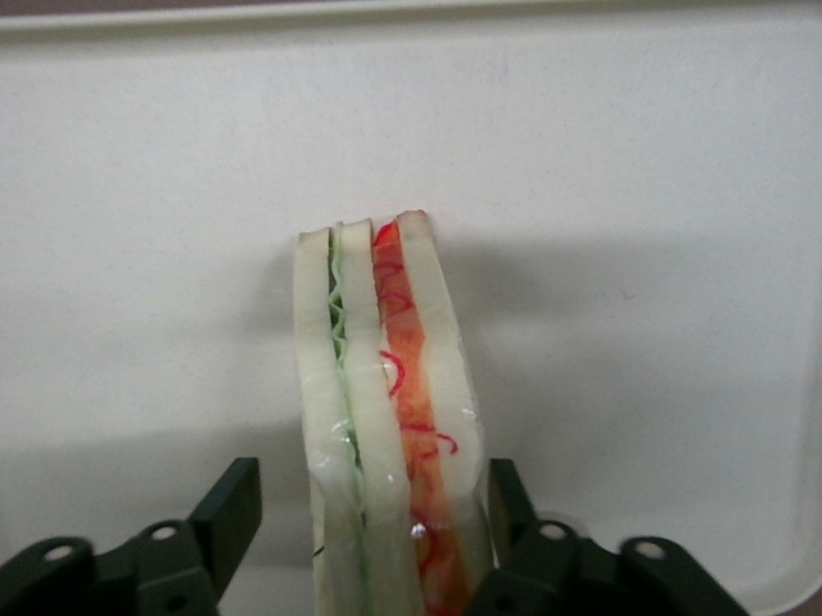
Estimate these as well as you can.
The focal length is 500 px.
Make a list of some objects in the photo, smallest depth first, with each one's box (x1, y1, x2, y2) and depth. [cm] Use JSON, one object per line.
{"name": "wrapped sandwich", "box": [294, 212, 491, 616], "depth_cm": 13.0}
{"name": "white plastic tray", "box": [0, 1, 822, 616], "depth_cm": 19.1}

